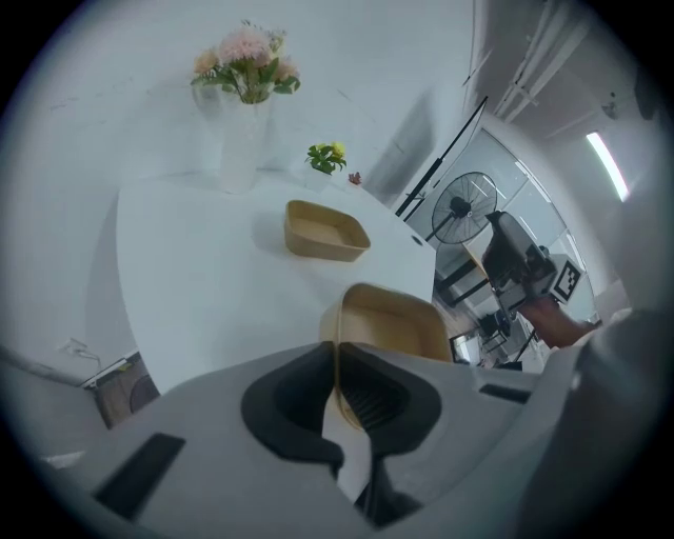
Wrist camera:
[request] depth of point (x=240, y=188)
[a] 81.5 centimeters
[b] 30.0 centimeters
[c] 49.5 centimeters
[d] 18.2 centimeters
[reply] [b]
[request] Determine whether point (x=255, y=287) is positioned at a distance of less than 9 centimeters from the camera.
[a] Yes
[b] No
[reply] [b]
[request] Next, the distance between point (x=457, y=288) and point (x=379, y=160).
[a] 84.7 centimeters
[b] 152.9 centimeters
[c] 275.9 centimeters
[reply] [c]
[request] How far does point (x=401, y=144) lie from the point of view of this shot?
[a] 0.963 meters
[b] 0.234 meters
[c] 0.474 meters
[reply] [a]
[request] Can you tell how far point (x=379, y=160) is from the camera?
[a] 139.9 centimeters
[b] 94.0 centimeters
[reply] [b]
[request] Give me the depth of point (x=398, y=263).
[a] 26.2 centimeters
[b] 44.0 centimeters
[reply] [b]
